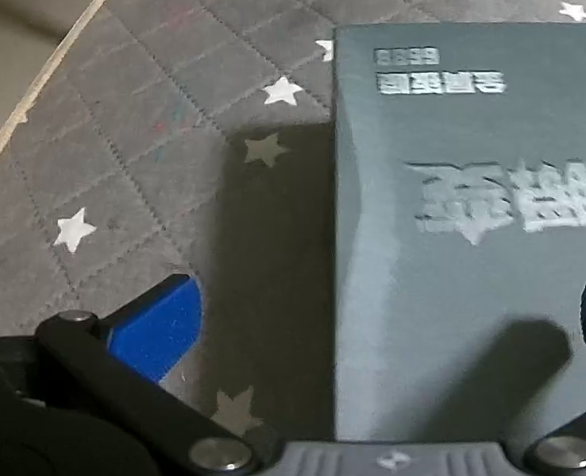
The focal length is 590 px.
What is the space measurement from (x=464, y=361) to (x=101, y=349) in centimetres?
9.8

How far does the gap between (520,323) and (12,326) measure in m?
0.221

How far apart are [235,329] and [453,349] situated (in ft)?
0.369

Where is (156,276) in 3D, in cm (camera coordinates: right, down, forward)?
(-6.3, 1.8, 26.6)

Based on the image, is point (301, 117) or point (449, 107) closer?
point (449, 107)

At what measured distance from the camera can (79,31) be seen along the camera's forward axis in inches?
15.53

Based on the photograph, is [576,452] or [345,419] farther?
[345,419]

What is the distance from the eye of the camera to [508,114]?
8.12 inches

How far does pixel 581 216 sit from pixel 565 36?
0.101m

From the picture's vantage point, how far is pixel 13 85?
147.6cm

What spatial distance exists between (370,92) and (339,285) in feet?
0.279

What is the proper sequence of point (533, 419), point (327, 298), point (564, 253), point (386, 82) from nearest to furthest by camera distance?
point (533, 419)
point (564, 253)
point (386, 82)
point (327, 298)

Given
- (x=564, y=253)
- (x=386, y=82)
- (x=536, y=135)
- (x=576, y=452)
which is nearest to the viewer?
(x=576, y=452)

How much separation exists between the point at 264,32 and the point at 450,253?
244 millimetres

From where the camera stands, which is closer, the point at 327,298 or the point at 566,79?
the point at 566,79

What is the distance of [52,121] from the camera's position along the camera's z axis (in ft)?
1.106

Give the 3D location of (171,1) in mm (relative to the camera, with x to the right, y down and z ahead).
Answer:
(-93, -167, 401)

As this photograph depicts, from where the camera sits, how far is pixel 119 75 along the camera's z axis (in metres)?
0.356

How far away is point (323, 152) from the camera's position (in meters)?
0.297

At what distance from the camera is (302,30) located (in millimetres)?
363

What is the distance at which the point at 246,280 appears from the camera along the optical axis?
259 millimetres

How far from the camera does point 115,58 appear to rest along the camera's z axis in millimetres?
368

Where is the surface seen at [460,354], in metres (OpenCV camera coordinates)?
(0.044, 0.033, 0.155)
